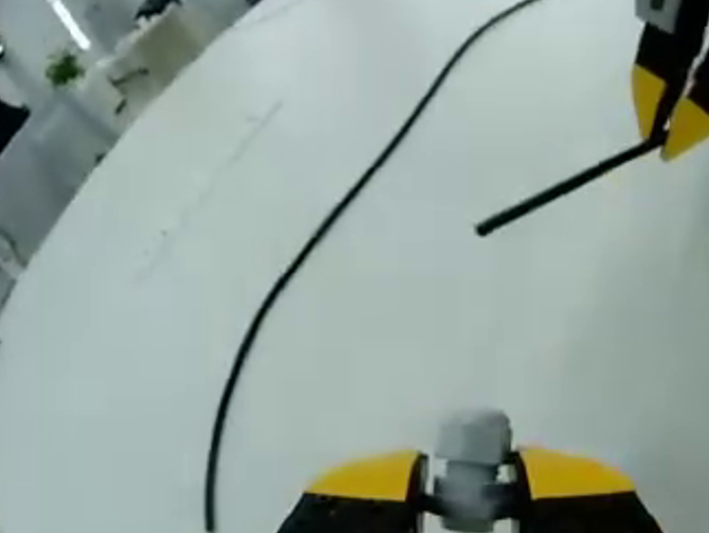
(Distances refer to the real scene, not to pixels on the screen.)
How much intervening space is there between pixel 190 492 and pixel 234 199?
12.01 inches

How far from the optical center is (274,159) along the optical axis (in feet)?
1.656

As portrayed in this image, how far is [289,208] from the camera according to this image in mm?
432

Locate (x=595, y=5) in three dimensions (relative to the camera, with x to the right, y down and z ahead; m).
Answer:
(0.248, -0.288, 0.399)

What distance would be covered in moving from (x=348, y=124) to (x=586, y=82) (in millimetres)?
241

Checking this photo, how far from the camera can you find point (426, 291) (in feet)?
0.980

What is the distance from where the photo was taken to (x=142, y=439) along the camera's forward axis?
0.361 metres

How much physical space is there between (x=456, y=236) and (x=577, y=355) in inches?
4.80

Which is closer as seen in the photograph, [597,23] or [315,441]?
[315,441]

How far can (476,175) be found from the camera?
33.6 cm

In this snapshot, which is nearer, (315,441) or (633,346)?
(633,346)

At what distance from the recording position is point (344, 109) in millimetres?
496

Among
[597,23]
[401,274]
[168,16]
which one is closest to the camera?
[401,274]

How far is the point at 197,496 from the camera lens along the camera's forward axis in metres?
0.298

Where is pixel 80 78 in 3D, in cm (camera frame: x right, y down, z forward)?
(-202.2, -124.0, 269.6)

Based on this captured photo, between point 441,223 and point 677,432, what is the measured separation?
210 mm

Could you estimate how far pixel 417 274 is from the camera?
0.311m
